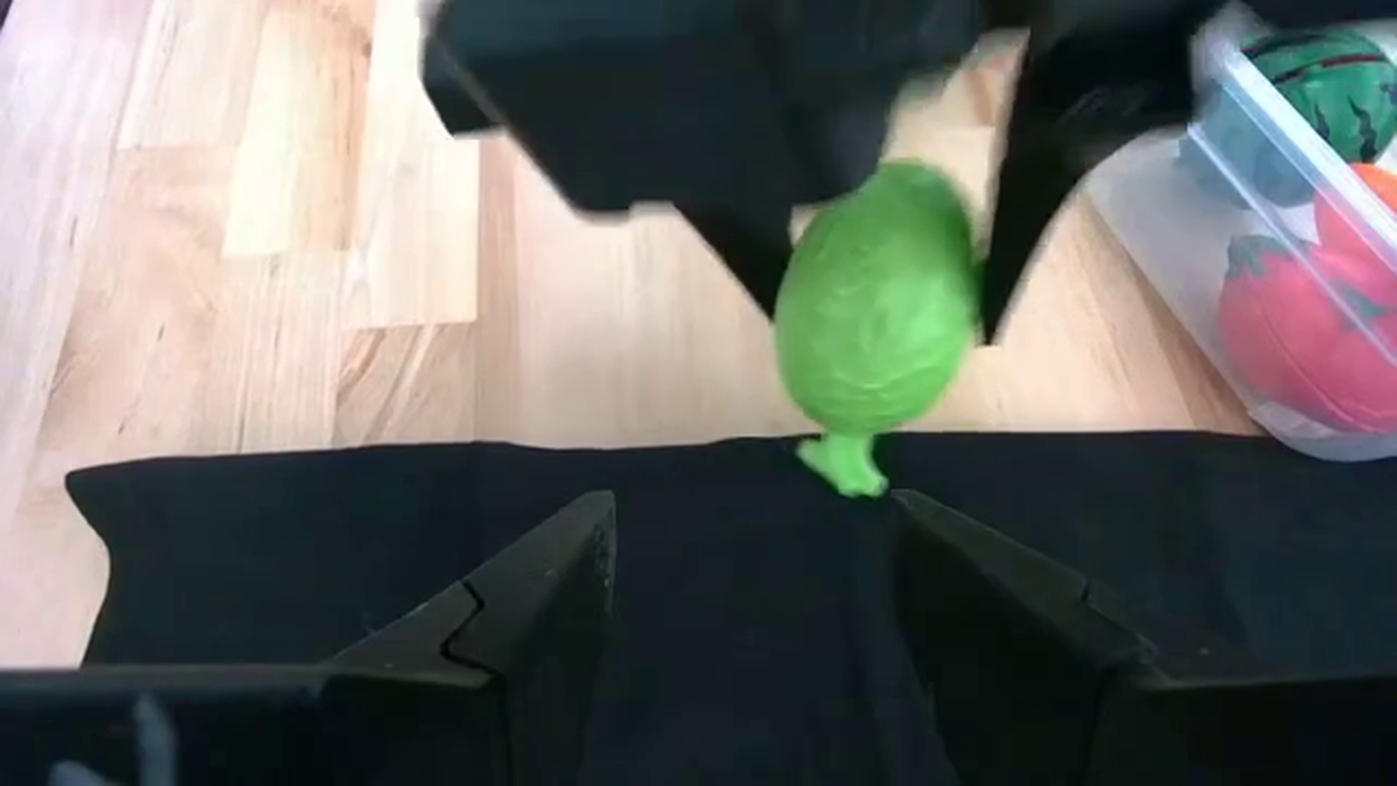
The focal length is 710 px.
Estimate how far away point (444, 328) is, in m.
0.25
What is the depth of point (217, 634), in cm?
19.1
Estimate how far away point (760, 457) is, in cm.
22.4
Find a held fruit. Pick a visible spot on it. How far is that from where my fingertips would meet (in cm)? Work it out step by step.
Where the fingertips would meet: pixel (764, 519), depth ≈ 10.9 cm
Held fruit: pixel (878, 311), depth ≈ 15.8 cm
Forward = object depth - fingertip depth = 15.8 - 10.9 = 4.9 cm
Right of the fingertips ≈ 3.0 cm
Down from the fingertips ≈ -3.8 cm
Total distance = √(forward² + right² + down²) = √(4.9² + 3.0² + (-3.8)²) = 6.9 cm
